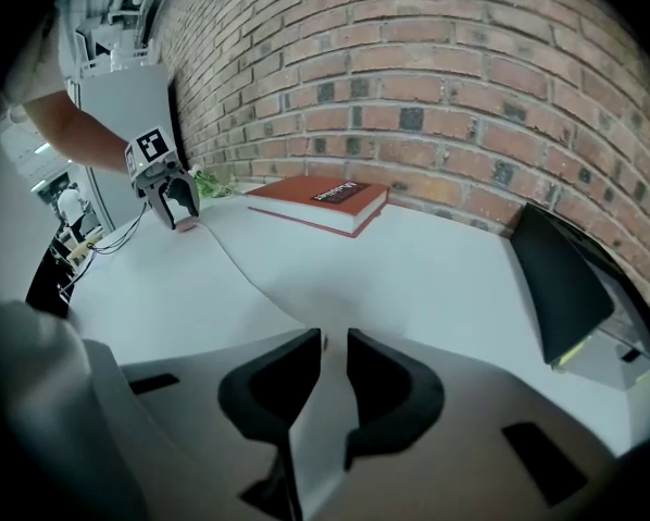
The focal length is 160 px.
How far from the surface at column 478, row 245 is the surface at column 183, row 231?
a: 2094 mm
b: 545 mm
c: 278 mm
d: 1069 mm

b

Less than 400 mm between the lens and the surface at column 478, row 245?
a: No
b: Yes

b

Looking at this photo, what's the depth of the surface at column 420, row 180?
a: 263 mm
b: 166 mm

a

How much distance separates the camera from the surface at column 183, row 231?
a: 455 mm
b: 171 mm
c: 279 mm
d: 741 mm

c

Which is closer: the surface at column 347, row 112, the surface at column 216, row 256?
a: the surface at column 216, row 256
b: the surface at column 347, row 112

a

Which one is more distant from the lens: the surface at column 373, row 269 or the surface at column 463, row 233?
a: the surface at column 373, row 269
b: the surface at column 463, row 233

b

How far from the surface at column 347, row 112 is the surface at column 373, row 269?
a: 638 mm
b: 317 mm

b

